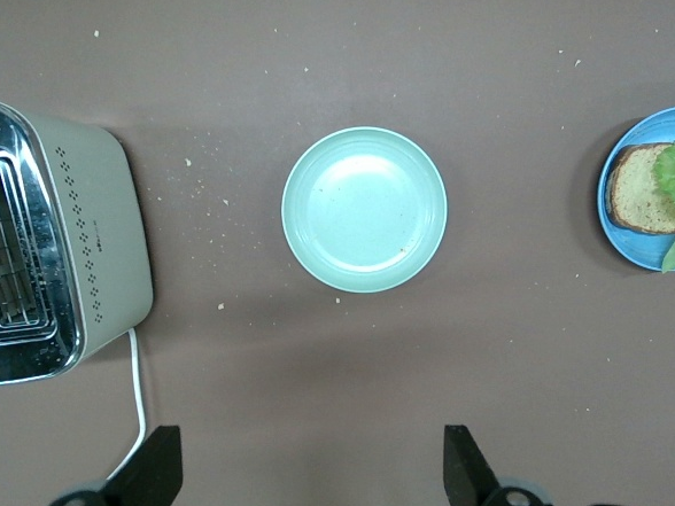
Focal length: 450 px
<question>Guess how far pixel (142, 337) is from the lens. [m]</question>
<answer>0.581 meters</answer>
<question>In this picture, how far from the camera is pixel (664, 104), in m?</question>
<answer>0.540 meters</answer>
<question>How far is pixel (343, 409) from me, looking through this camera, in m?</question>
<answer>0.597 meters</answer>
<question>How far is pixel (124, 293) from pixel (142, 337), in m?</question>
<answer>0.123 meters</answer>
